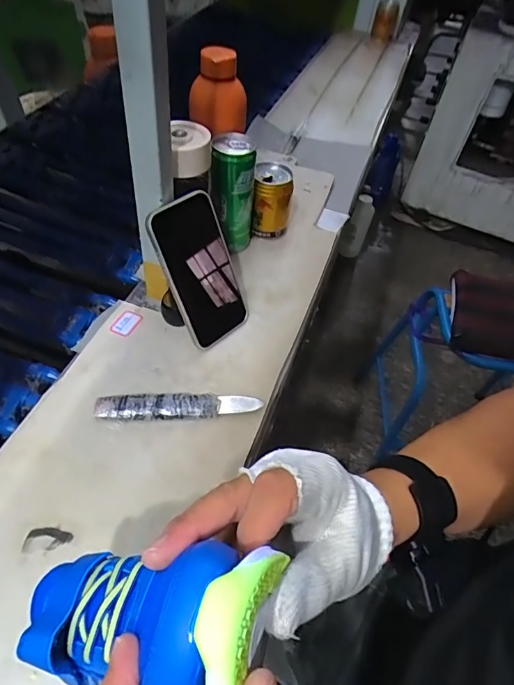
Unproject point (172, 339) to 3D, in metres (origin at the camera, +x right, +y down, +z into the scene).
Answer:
(-0.098, -0.004, 0.526)

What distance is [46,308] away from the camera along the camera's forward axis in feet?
2.047

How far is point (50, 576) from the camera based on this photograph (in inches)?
10.80

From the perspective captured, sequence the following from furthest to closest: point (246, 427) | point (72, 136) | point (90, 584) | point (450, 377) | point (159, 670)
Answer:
point (450, 377), point (72, 136), point (246, 427), point (90, 584), point (159, 670)

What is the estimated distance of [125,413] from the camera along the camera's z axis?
449 millimetres

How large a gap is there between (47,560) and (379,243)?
5.779 feet

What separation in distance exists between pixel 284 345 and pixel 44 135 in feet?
2.302

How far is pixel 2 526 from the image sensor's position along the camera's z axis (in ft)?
1.262

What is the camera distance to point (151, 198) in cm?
45.0

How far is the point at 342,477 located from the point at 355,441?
3.460ft

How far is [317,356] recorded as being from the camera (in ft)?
4.596

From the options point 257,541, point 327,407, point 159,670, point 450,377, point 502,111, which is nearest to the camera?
point 159,670

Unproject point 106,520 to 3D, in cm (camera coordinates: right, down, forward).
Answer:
(-13.2, 15.6, 39.8)

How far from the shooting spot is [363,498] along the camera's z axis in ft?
0.863

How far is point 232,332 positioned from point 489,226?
1695 mm

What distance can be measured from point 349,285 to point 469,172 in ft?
2.107

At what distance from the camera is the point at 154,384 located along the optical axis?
1.587 ft

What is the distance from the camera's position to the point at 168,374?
0.494 metres

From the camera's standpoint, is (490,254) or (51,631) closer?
(51,631)

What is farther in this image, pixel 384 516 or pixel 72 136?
pixel 72 136

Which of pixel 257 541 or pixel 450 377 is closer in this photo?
pixel 257 541

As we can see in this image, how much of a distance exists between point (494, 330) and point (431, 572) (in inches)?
27.10

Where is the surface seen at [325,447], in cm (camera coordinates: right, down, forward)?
(19.1, 29.3, 125.9)
